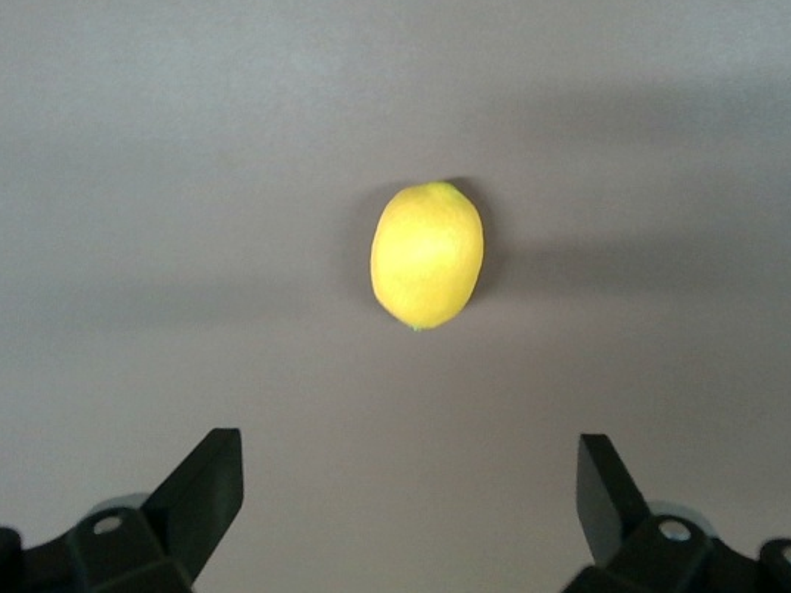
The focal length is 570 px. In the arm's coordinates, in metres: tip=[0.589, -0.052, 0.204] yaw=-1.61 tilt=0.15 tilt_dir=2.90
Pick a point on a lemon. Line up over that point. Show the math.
Lemon: at (427, 250)
Where the gripper would land: (435, 297)
Gap right in the picture ≈ -0.003 m
Gap up in the picture ≈ 0.027 m
Picture right, in the arm's axes = (cos(yaw), sin(yaw)) = (cos(-1.61), sin(-1.61)) = (-0.039, -0.999)
Picture up, in the arm's axes = (-sin(yaw), cos(yaw)) = (0.999, -0.039)
Move = gap right × picture right + gap up × picture up = -0.003 × (-0.039, -0.999) + 0.027 × (0.999, -0.039) = (0.027, 0.002) m
Goal = tip + move = (0.589, -0.052) + (0.027, 0.002) = (0.616, -0.050) m
Length of the move = √(0.027² + 0.002²) = 0.027 m
Lined up already (within 0.02 m)? 0.027 ≥ 0.02, so no
